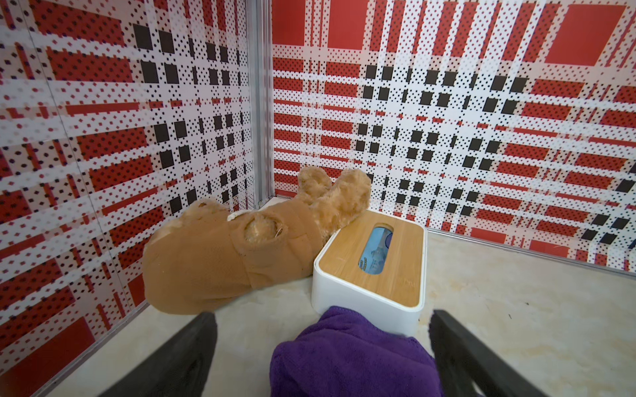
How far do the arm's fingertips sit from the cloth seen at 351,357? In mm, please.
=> 100mm
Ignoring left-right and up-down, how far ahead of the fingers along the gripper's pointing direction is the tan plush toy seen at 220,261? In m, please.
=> 0.121m
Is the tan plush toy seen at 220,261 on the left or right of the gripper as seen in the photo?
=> left
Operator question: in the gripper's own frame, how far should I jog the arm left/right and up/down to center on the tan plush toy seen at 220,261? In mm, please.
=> left: 107mm, down: 79mm
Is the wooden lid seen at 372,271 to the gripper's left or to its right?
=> right
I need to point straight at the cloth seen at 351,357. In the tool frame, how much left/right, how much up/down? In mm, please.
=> right: 24mm, down: 90mm
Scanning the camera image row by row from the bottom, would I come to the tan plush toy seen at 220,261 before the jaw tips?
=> no
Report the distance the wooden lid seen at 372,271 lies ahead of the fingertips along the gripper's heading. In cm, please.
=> 13.5cm
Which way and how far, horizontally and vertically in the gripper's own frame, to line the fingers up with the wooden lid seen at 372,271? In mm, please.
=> right: 62mm, down: 106mm
